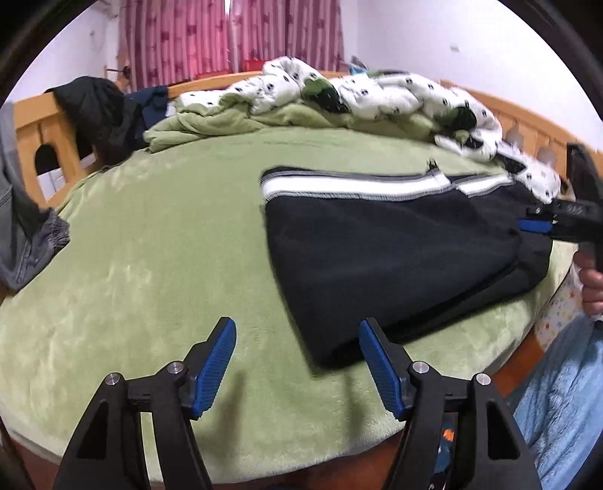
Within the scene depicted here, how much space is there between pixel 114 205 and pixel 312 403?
19.72 inches

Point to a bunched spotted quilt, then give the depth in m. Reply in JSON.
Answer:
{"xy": [377, 94], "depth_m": 0.626}

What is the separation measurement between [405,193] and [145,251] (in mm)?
345

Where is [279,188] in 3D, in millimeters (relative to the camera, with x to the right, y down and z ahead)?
(-22, -88, 268)

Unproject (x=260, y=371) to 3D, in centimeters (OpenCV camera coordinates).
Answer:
(-2.5, 7.5, 14.6)

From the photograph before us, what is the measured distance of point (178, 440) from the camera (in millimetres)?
42

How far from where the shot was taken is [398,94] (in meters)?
0.624

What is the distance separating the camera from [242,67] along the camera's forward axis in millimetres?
1614

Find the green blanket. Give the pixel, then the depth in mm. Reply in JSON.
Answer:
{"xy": [150, 241], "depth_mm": 259}

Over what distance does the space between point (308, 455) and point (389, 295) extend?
0.396ft

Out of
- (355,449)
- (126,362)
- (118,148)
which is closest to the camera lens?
(355,449)

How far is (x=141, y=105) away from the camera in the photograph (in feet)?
2.165

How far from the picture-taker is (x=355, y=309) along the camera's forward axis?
14.7 cm

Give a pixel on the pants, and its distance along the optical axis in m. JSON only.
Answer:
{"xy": [377, 256], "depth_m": 0.187}

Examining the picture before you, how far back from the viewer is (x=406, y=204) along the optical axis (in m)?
0.263

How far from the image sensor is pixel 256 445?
108mm

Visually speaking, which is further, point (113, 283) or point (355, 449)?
point (113, 283)

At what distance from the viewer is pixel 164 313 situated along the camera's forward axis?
17.7 cm

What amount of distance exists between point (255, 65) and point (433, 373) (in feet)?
8.182

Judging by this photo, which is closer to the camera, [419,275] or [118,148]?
[419,275]
